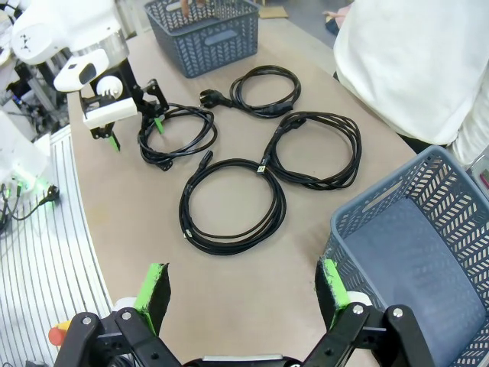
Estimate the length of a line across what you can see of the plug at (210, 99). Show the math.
Physical size ~ 5.8 cm
Edges: (199, 99), (228, 99)
Size in pixels = 228 - 199 = 29 px
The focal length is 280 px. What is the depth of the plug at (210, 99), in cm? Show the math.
Depth = focal length * physical size / size in pixels = 280 * 5.8 / 29 = 56.0 cm
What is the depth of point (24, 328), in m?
0.46
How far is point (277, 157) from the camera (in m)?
0.47
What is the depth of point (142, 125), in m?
0.52
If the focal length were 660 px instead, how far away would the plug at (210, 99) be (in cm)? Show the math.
Depth = focal length * physical size / size in pixels = 660 * 5.8 / 29 = 132.0 cm
